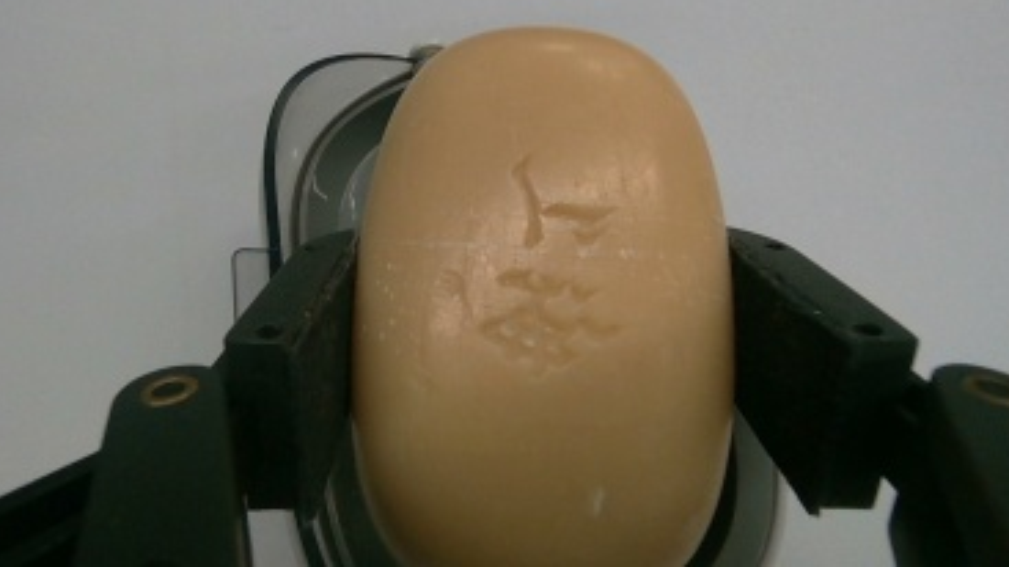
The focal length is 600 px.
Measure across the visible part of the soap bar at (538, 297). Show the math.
True size ≈ 5.3 cm
Edges: (358, 297), (729, 297)
Apparent size = 729 - 358 = 371 px
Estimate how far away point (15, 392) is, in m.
0.151
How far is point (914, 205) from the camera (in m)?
0.181
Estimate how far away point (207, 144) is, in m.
0.184
